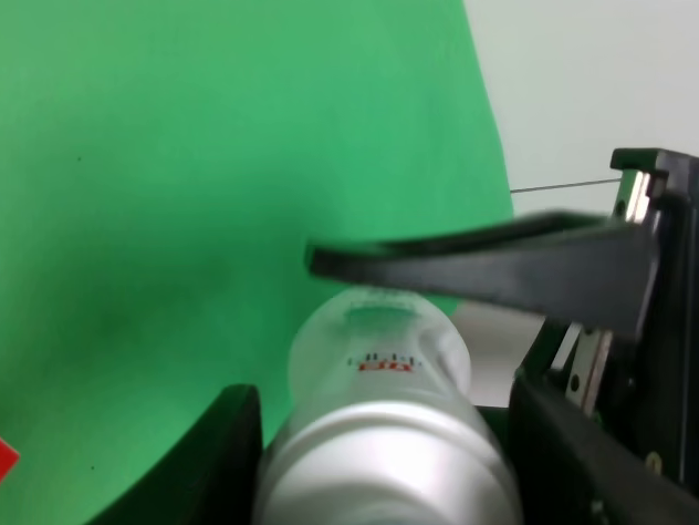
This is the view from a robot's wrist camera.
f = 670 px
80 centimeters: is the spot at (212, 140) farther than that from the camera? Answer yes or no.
no
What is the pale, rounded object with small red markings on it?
It looks like a white or clear plastic bottle or container.
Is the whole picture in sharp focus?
No, the nearest parts, such as the dark gripper fingers, look blurry.
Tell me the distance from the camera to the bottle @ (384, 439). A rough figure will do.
Approximately 9 centimeters.
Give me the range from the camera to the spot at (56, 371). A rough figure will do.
33 centimeters, roughly.
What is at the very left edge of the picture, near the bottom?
It is the corner of a small, flat red object or patch, mostly cut off by the edge.
